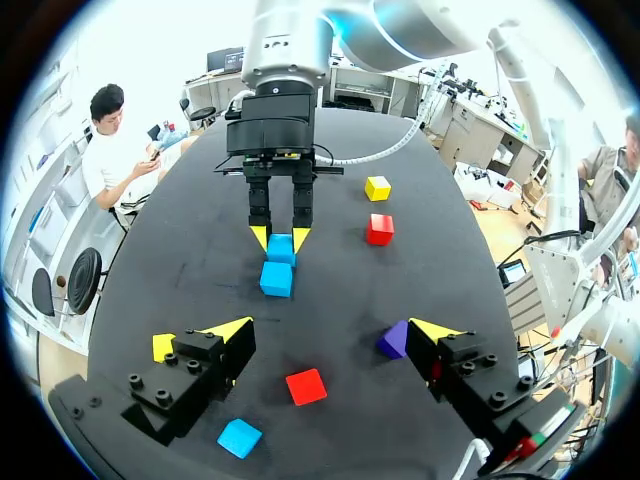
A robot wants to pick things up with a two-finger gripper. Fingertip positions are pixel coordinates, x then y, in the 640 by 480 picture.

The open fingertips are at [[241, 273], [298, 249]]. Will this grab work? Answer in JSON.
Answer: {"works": false, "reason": "slips"}

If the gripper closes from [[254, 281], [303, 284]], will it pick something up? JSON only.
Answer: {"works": true}

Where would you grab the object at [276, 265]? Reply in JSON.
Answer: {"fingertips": [[257, 281], [301, 285]]}

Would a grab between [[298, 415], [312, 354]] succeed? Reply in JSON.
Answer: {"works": true}

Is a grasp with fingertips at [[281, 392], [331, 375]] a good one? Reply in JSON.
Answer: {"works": true}

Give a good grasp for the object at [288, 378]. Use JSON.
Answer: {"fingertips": [[282, 393], [331, 377]]}

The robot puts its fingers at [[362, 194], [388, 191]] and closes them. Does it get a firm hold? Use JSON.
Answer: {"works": true}

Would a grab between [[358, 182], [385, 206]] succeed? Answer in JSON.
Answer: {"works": true}

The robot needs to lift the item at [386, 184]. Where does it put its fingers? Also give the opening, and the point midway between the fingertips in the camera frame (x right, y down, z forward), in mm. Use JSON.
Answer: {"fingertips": [[357, 187], [395, 198]], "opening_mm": 67, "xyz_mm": [78, -88, 344]}

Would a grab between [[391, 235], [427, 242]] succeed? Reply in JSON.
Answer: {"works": false, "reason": "finger_hits_object"}

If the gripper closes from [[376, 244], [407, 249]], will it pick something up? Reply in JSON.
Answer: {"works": false, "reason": "finger_hits_object"}

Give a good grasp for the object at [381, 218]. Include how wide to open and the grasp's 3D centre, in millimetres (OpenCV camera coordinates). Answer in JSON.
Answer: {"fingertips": [[359, 231], [394, 235]], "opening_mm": 52, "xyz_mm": [67, -15, 292]}

